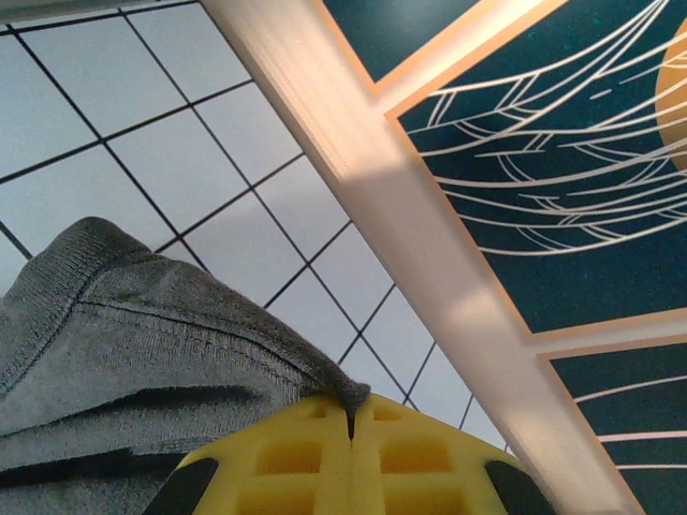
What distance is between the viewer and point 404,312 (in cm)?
54.3

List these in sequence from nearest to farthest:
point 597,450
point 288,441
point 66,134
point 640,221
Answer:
point 288,441, point 66,134, point 640,221, point 597,450

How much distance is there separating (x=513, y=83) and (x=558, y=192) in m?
0.11

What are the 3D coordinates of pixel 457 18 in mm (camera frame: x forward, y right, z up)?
(373, 103, 214)

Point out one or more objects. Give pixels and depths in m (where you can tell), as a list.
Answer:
- wooden rail (409, 236): 0.523 m
- t-shirt (140, 343)

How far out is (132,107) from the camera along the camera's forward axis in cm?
37.4

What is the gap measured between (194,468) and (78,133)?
360 millimetres

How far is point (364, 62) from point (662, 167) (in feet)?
0.95

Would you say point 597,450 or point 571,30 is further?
point 597,450

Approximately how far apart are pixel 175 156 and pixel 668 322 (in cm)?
51.3

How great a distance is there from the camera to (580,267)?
0.44 metres

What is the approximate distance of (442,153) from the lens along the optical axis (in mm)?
449

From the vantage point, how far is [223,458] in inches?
2.52

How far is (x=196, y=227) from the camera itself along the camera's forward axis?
38.3 cm

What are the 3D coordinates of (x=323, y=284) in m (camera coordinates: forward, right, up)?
(0.466, -0.019, -0.027)

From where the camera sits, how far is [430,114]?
0.43 m

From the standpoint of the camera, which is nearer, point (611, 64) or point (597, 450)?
point (611, 64)

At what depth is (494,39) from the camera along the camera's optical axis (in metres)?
0.37
